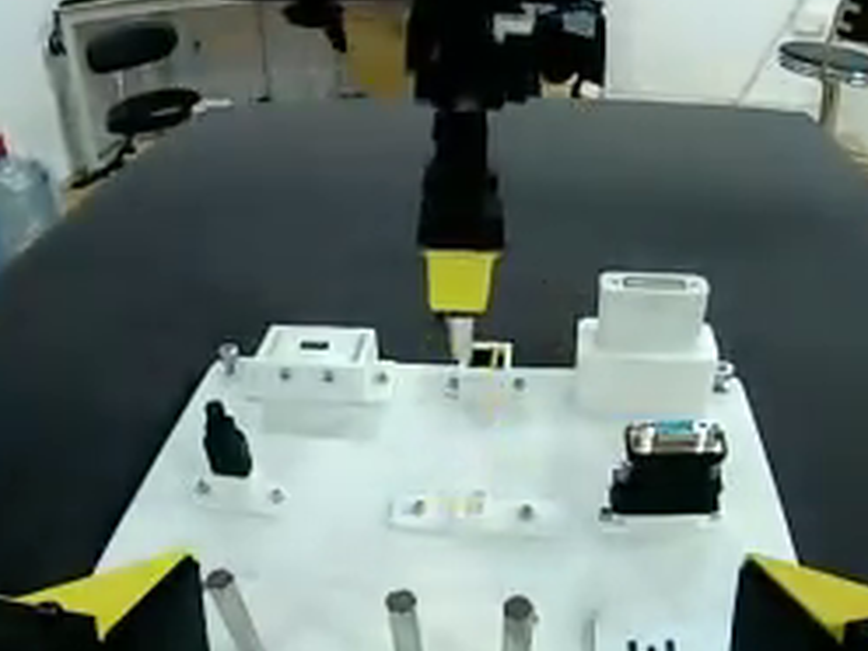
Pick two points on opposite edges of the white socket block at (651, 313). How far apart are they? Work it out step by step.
True size ≈ 4.4 cm
Opposite edges: (600, 313), (705, 313)
Size in pixels = 705 - 600 = 105 px
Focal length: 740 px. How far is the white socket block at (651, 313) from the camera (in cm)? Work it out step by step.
Depth = focal length · true size / size in pixels = 740 · 4.4 / 105 = 31.0 cm
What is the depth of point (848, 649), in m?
0.071
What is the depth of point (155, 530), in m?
0.255
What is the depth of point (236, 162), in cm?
63.8
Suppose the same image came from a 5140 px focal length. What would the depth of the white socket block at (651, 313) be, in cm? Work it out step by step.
Depth = focal length · true size / size in pixels = 5140 · 4.4 / 105 = 215.4 cm
